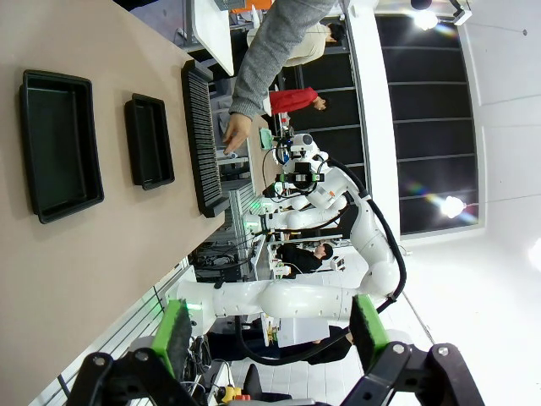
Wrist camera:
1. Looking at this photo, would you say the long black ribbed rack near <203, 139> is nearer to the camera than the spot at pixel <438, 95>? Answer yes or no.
yes
